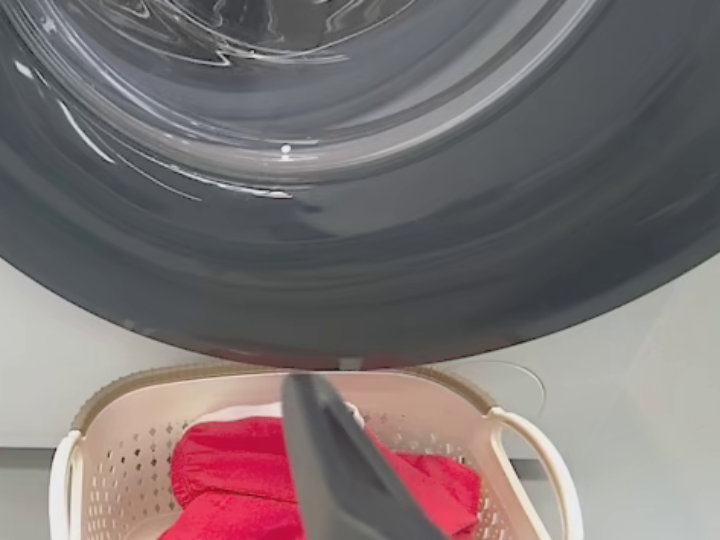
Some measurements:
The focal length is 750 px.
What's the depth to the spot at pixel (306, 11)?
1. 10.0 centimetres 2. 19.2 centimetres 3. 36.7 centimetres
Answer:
3
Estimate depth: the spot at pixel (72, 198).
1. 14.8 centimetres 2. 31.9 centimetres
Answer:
2
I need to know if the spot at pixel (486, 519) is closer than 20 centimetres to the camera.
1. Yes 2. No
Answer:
2
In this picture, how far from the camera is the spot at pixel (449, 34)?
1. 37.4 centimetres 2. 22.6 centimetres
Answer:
1
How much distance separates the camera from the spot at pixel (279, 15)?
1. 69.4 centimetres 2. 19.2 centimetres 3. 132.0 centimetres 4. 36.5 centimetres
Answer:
4
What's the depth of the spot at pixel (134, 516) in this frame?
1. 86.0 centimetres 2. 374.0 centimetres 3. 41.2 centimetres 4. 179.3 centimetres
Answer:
3
